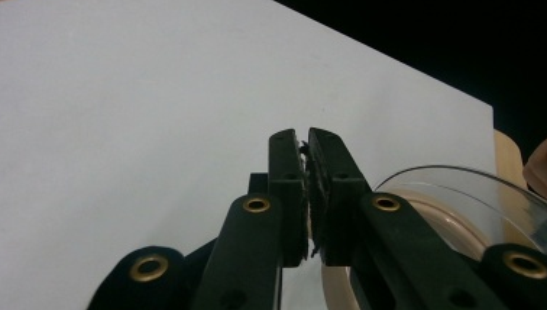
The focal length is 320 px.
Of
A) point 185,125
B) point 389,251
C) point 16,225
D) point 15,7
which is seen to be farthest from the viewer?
point 15,7

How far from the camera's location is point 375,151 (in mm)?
304

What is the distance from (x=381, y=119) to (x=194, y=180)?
218 millimetres

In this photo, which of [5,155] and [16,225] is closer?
[16,225]

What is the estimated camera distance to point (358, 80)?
38.6 centimetres

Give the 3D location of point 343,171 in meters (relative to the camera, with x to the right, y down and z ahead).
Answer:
(0.019, 0.005, 0.085)

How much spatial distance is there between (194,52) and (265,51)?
0.09m

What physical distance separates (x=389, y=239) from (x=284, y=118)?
0.797 feet

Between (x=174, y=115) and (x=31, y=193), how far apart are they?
112mm

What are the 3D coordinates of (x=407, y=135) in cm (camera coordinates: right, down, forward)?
(14.5, -2.1, 33.7)

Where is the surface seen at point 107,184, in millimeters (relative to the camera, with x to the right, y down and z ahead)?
(-108, 19, 205)

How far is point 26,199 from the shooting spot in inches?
7.29

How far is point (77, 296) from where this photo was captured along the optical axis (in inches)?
6.30

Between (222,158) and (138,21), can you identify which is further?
(138,21)

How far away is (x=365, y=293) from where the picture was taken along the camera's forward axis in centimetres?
7.2

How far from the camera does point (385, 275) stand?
0.06 meters

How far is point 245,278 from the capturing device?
2.13 inches

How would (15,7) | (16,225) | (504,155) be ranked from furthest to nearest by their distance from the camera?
(504,155) > (15,7) > (16,225)

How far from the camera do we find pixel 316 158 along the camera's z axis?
0.10m

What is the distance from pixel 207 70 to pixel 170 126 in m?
0.09

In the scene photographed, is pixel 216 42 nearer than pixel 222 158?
No

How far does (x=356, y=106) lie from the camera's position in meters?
0.35

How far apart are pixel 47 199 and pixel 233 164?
121mm
